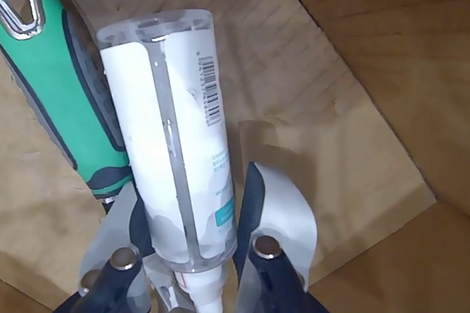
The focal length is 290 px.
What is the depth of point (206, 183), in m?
0.10
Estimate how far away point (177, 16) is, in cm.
8.1
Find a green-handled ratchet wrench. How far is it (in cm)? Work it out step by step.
Position in the image: (47, 56)
Edge pixels: (30, 106), (97, 72)
Size in the image = √((97 - 30)² + (106 - 72)²) = 75 px
Physical size ≈ 3.0 cm
Depth = focal length × physical size / size in the image = 290 × 3.0 / 75 = 11.6 cm
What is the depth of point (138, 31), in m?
0.08
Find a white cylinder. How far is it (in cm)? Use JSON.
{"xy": [160, 61], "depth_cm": 8.3}
